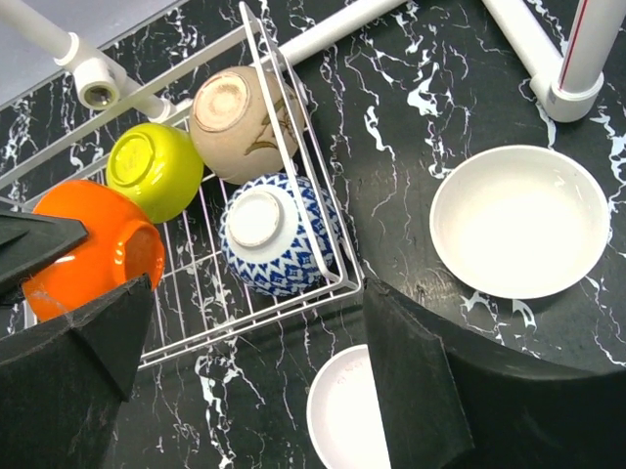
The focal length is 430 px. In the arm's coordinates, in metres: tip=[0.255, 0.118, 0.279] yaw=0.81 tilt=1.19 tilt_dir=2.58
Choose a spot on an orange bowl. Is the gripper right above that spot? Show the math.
Orange bowl: at (118, 254)
Spot straight below the gripper: (399, 328)
Gap right in the image: about -0.147 m
Gap up in the image: about 0.044 m
Image right, in the arm's axes = (cos(yaw), sin(yaw)) = (cos(0.81), sin(0.81)) = (0.689, 0.724)
Image up, in the arm's axes = (-sin(yaw), cos(yaw)) = (-0.724, 0.689)
Move = gap right * image right + gap up * image up = -0.147 * (0.689, 0.724) + 0.044 * (-0.724, 0.689) = (-0.133, -0.076) m
Goal = tip + move = (0.255, 0.118) + (-0.133, -0.076) = (0.122, 0.042) m
Distance to move = sqrt((-0.133)^2 + (-0.076)^2) = 0.153 m
Lined up (within 0.02 m)? 0.153 >= 0.02, so no
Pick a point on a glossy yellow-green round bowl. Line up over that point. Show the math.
Glossy yellow-green round bowl: at (156, 165)
Spot straight below the gripper: (399, 328)
Gap right in the image: about -0.206 m
Gap up in the image: about 0.161 m
Image right, in the arm's axes = (cos(yaw), sin(yaw)) = (cos(0.81), sin(0.81)) = (0.689, 0.724)
Image up, in the arm's axes = (-sin(yaw), cos(yaw)) = (-0.724, 0.689)
Move = gap right * image right + gap up * image up = -0.206 * (0.689, 0.724) + 0.161 * (-0.724, 0.689) = (-0.258, -0.038) m
Goal = tip + move = (0.255, 0.118) + (-0.258, -0.038) = (-0.003, 0.080) m
Distance to move = sqrt((-0.258)^2 + (-0.038)^2) = 0.261 m
Lined up to begin with (within 0.02 m)? 0.261 >= 0.02, so no
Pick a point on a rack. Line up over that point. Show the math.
Rack: at (210, 310)
Spot straight below the gripper: (399, 328)
Gap right in the image: about -0.200 m
Gap up in the image: about 0.026 m
Image right, in the arm's axes = (cos(yaw), sin(yaw)) = (cos(0.81), sin(0.81)) = (0.689, 0.724)
Image up, in the arm's axes = (-sin(yaw), cos(yaw)) = (-0.724, 0.689)
Move = gap right * image right + gap up * image up = -0.200 * (0.689, 0.724) + 0.026 * (-0.724, 0.689) = (-0.157, -0.127) m
Goal = tip + move = (0.255, 0.118) + (-0.157, -0.127) = (0.098, -0.009) m
Distance to move = sqrt((-0.157)^2 + (-0.127)^2) = 0.202 m
Lined up to begin with (within 0.02 m)? 0.202 >= 0.02, so no
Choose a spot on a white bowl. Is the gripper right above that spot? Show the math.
White bowl: at (518, 220)
Spot straight below the gripper: (399, 328)
Gap right in the image: about 0.107 m
Gap up in the image: about 0.082 m
Image right, in the arm's axes = (cos(yaw), sin(yaw)) = (cos(0.81), sin(0.81)) = (0.689, 0.724)
Image up, in the arm's axes = (-sin(yaw), cos(yaw)) = (-0.724, 0.689)
Move = gap right * image right + gap up * image up = 0.107 * (0.689, 0.724) + 0.082 * (-0.724, 0.689) = (0.014, 0.134) m
Goal = tip + move = (0.255, 0.118) + (0.014, 0.134) = (0.269, 0.252) m
Distance to move = sqrt(0.014^2 + 0.134^2) = 0.135 m
Lined up (within 0.02 m)? 0.135 >= 0.02, so no
